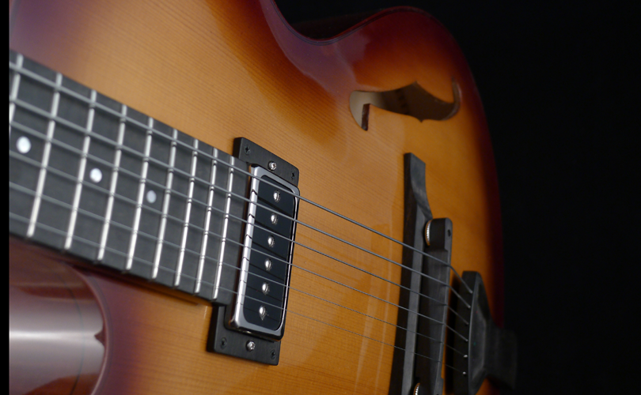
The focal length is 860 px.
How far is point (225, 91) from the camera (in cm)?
37.5
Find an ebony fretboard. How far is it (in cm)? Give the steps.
Location: (120, 184)
Opposite edges: (9, 113), (237, 260)
Size in pixels = sqrt((237 - 9)^2 + (260 - 113)^2) = 271 px
Physical size ≈ 9.8 cm
Distance = focal length * physical size / size in pixels = 860 * 9.8 / 271 = 31.1 cm
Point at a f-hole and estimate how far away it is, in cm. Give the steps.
Location: (404, 103)
Opposite edges: (350, 104), (460, 102)
Size in pixels = sqrt((460 - 350)^2 + (104 - 102)^2) = 110 px
Physical size ≈ 6.9 cm
Distance = focal length * physical size / size in pixels = 860 * 6.9 / 110 = 53.9 cm
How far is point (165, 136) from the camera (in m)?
0.325
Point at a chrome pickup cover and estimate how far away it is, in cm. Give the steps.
Location: (266, 255)
Opposite edges: (258, 332), (274, 176)
Size in pixels = sqrt((274 - 258)^2 + (332 - 176)^2) = 157 px
Physical size ≈ 6.8 cm
Distance = focal length * physical size / size in pixels = 860 * 6.8 / 157 = 37.2 cm
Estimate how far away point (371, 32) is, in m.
0.511
